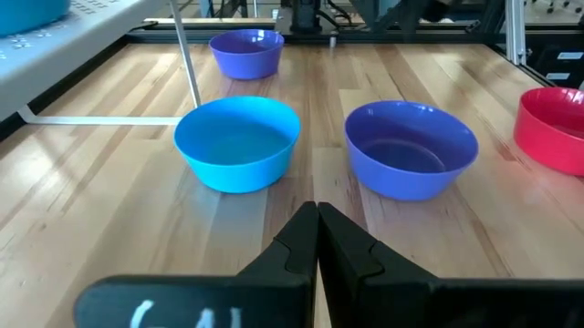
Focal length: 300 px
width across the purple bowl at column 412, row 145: 11.5 centimeters
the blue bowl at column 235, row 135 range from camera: 34.4 centimeters
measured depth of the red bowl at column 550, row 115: 34.9 centimeters
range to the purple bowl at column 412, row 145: 33.3 centimeters
